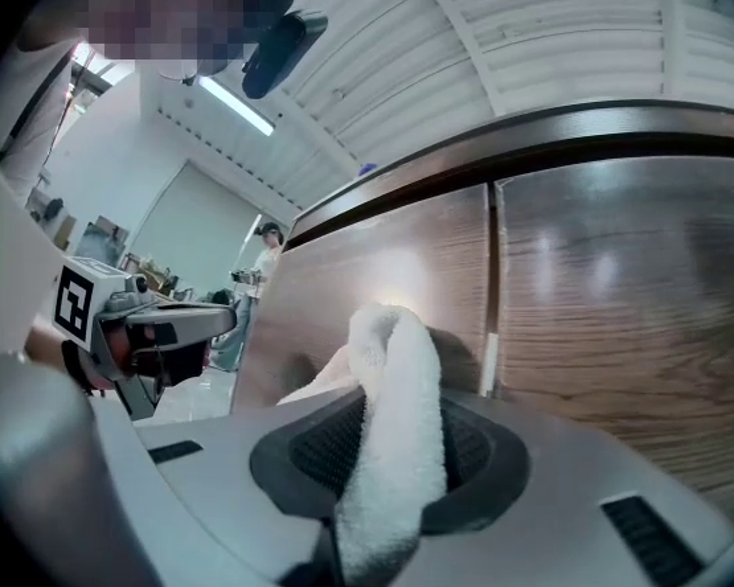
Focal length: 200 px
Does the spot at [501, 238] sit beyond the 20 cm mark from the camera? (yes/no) No.
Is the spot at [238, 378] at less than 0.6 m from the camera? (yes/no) Yes.
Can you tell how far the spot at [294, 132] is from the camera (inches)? Around 91.9 in.
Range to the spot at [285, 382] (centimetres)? Around 21.9 cm.
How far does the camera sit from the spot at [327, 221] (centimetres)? Around 30.8 cm.
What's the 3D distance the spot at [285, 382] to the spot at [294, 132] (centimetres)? Around 333.5 cm.
